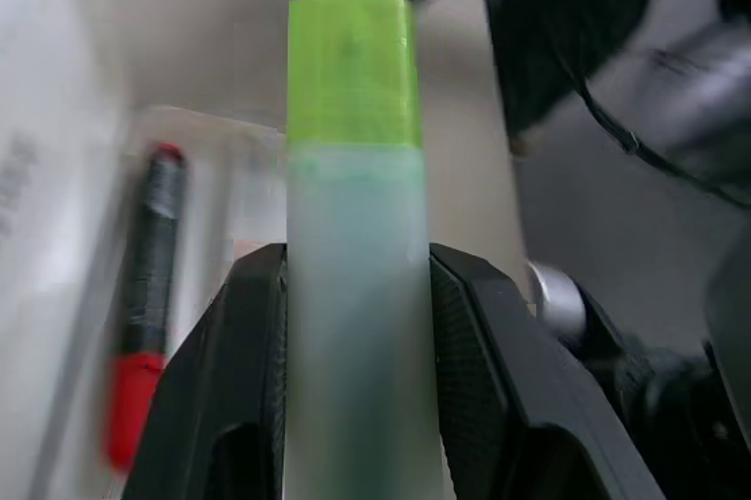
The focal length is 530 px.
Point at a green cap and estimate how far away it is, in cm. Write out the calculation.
Location: (351, 68)
Opposite edges: (288, 68), (415, 68)
Apparent span = 415 - 288 = 127 px
Real span ≈ 2.3 cm
Distance = focal length · real span / apparent span = 530 · 2.3 / 127 = 9.6 cm
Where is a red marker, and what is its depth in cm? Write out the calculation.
Location: (141, 360)
Opposite edges: (125, 305), (168, 310)
Apparent span = √((168 - 125)² + (310 - 305)²) = 43 px
Real span ≈ 1.5 cm
Distance = focal length · real span / apparent span = 530 · 1.5 / 43 = 18.5 cm
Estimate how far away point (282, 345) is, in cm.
7.8
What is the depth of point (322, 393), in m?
0.080
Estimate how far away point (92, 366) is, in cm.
18.7
